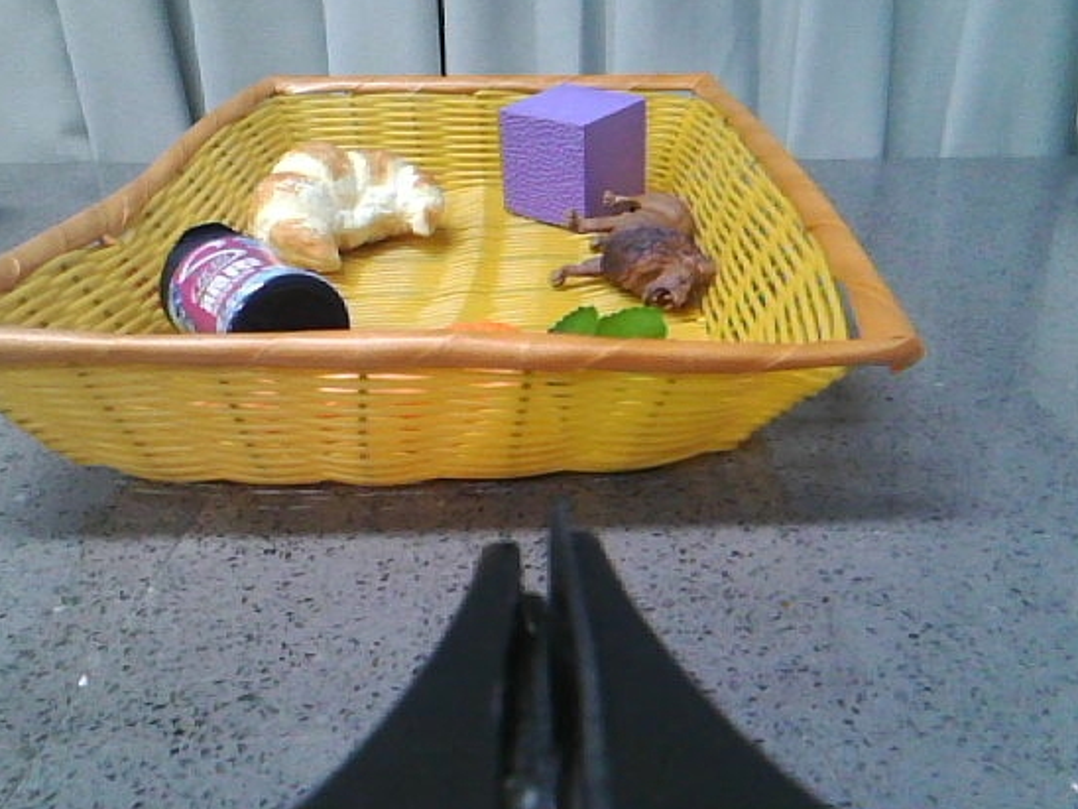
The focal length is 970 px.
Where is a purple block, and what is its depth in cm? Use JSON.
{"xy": [573, 142], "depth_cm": 50.5}
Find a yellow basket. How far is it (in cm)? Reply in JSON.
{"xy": [56, 335], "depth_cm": 25.6}
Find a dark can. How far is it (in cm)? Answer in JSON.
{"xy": [223, 282], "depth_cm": 35.3}
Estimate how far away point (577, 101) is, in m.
0.536
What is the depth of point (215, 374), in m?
0.263
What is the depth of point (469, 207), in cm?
57.2
